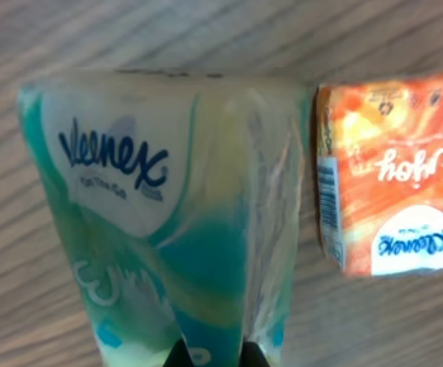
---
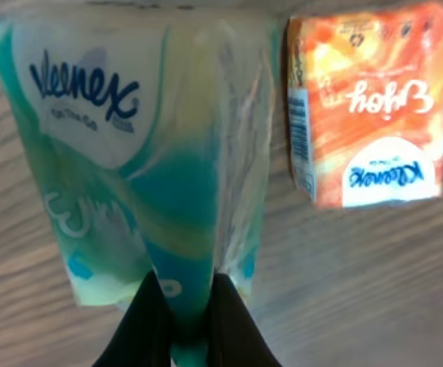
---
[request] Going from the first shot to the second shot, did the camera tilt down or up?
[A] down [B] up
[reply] [A]
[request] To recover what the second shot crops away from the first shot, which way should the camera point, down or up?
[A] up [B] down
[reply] [A]
